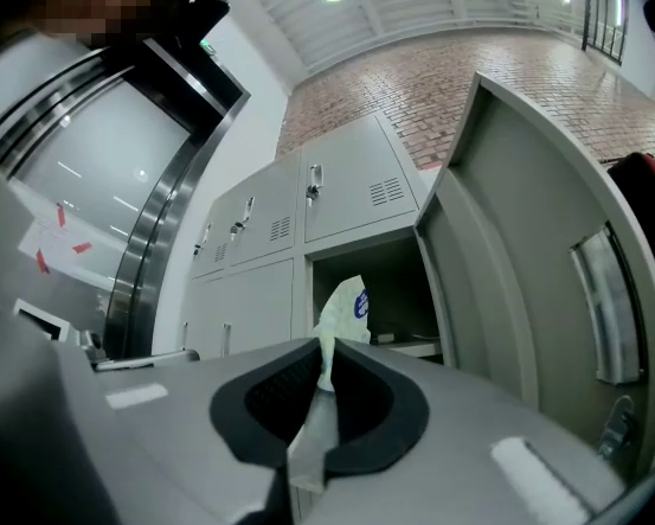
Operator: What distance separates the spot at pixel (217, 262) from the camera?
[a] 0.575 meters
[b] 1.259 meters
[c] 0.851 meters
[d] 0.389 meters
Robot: [a]
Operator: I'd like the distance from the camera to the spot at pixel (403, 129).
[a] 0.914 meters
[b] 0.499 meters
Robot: [a]
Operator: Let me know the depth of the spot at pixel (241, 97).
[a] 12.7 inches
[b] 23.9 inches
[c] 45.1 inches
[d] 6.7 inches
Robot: [c]
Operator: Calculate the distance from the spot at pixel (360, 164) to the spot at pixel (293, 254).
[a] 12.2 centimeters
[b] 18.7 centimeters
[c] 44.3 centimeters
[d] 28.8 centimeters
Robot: [d]
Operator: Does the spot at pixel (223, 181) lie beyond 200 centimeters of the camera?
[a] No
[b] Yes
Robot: [a]
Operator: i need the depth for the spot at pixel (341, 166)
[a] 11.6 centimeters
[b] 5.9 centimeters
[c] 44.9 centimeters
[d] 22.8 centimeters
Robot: [c]
